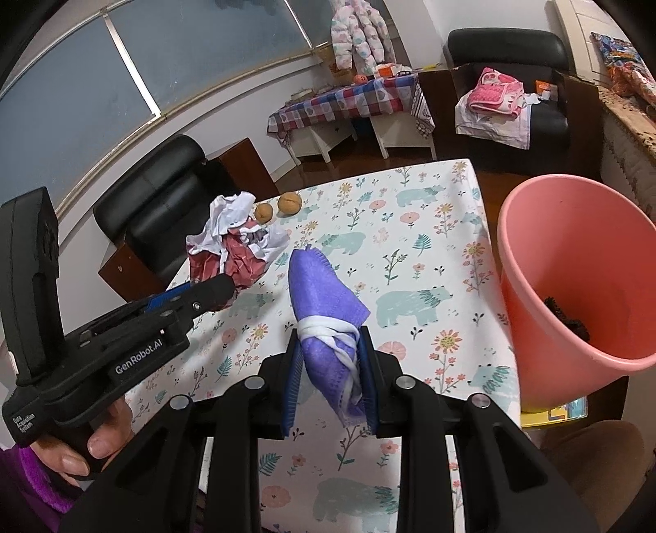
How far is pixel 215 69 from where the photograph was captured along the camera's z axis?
4.233ft

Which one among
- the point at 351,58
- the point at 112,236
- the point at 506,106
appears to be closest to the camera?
the point at 506,106

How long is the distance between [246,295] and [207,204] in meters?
1.175

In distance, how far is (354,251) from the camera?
28.7 centimetres

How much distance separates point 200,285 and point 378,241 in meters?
0.199

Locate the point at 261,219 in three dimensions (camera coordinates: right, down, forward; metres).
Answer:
(-0.113, -0.085, 0.408)

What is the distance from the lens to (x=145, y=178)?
3.731ft

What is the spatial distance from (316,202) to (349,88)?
4.330 ft

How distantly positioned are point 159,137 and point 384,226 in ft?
5.648

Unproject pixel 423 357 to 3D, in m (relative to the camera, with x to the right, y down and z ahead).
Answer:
(0.071, 0.065, 0.172)

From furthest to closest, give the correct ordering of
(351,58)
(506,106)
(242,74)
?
(242,74) > (351,58) > (506,106)

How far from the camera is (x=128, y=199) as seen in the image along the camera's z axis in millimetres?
1084

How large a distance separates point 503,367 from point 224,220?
0.733 feet

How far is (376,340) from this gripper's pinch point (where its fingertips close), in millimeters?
84

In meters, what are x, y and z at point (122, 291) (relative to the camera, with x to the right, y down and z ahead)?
(-0.862, 0.087, 0.794)

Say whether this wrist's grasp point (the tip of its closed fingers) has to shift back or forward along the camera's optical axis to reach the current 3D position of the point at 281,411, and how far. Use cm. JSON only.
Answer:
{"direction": "back", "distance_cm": 6.1}

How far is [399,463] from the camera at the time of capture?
124mm

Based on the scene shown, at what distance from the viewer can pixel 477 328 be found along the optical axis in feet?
0.537

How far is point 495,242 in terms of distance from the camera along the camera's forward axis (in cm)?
78.7

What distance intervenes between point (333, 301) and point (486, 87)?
1346 millimetres

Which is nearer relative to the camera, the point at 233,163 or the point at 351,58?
the point at 233,163

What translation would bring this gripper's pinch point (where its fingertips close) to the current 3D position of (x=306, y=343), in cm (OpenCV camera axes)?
(-1.1, -0.6, -2.7)

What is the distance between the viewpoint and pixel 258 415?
0.067m

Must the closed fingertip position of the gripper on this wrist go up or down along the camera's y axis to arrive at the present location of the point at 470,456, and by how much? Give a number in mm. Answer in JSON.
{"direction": "down", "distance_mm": 18}

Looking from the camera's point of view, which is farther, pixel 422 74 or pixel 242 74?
pixel 242 74

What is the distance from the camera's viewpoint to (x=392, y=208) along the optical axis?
1.026ft
